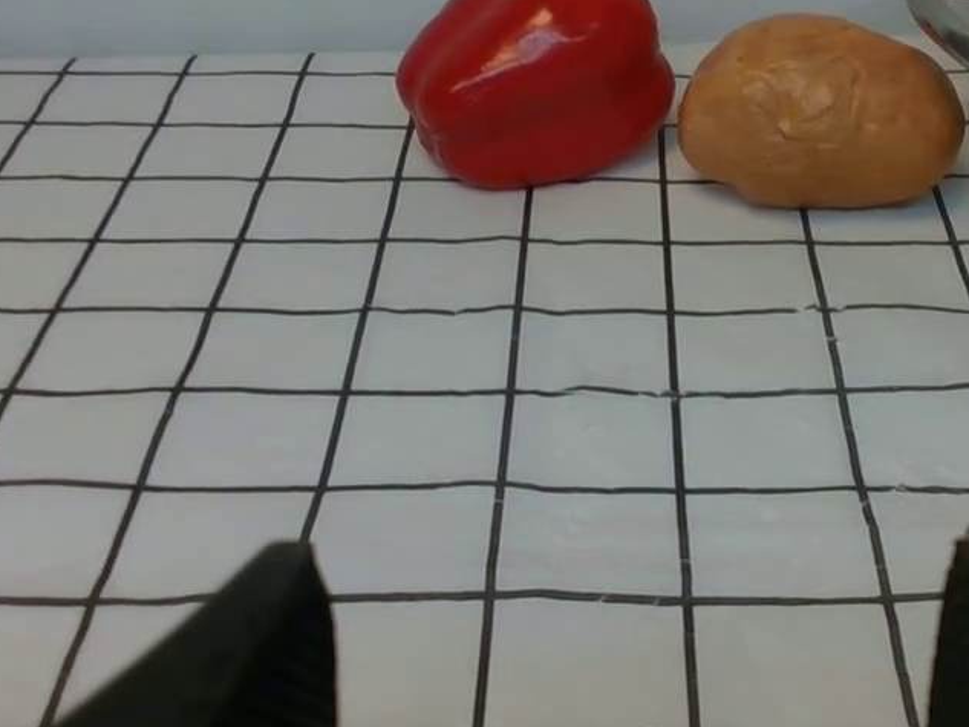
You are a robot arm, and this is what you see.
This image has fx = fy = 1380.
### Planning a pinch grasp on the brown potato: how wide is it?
6.2 cm

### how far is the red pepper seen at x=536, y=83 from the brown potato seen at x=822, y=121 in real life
9.5 cm

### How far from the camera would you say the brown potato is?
43.3 cm

